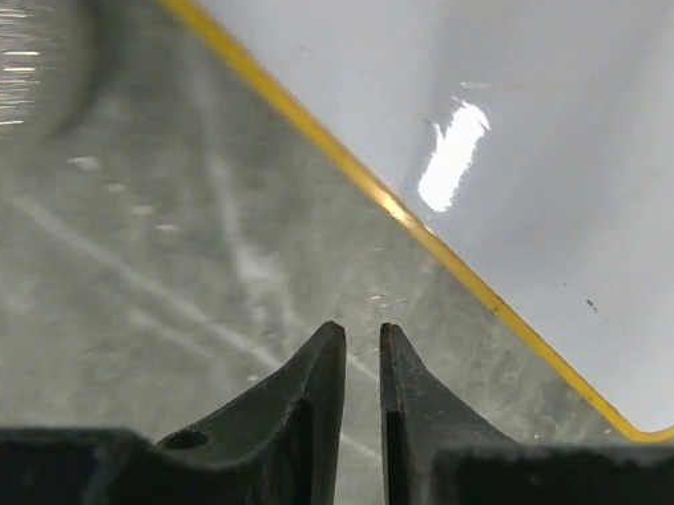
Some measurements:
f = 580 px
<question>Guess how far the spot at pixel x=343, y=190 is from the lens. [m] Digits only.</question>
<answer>0.19</answer>
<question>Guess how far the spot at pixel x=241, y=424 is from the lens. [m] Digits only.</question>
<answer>0.08</answer>
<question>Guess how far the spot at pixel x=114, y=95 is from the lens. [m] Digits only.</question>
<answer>0.17</answer>
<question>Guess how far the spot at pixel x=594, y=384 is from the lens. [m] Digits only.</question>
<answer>0.24</answer>
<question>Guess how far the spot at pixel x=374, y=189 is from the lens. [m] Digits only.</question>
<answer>0.19</answer>
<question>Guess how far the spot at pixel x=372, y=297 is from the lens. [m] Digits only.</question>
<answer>0.21</answer>
